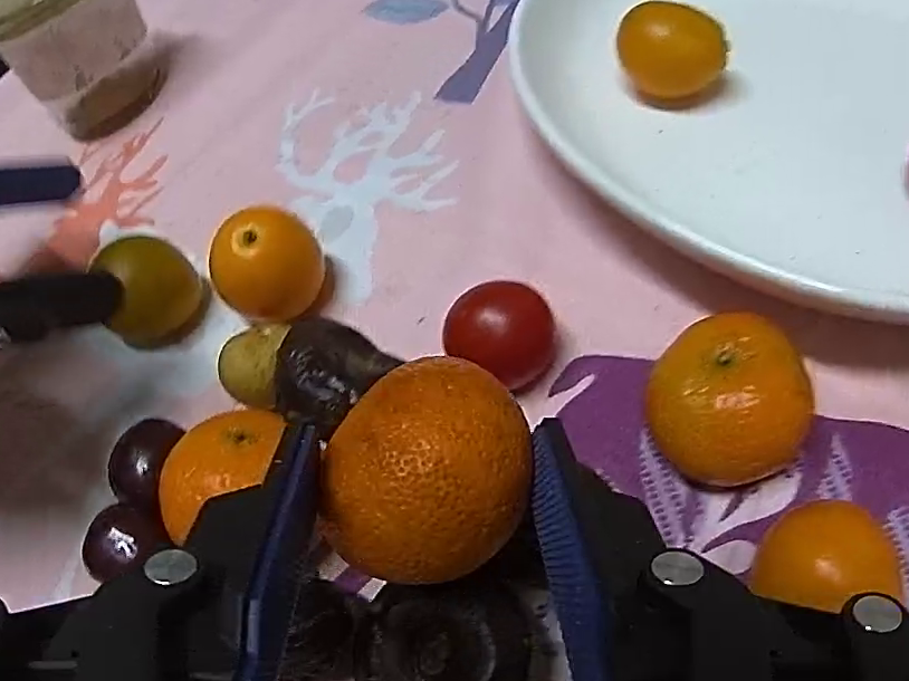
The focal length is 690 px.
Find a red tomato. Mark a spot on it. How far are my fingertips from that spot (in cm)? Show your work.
Where the fingertips would meet: pixel (432, 454), depth ≈ 12.9 cm
Red tomato: pixel (499, 328), depth ≈ 17.8 cm
Ahead = object depth - fingertip depth = 17.8 - 12.9 = 4.9 cm
Right of the fingertips ≈ 1.8 cm
Down from the fingertips ≈ -2.0 cm
Distance = sqrt(ahead^2 + right^2 + down^2) = sqrt(4.9^2 + 1.8^2 + (-2.0)^2) = 5.6 cm
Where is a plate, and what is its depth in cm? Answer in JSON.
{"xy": [866, 30], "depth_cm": 24.7}
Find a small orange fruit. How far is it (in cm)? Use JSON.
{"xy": [729, 393], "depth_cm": 14.4}
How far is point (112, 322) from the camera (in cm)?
21.6
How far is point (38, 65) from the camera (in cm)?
29.7
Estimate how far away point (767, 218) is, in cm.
19.9
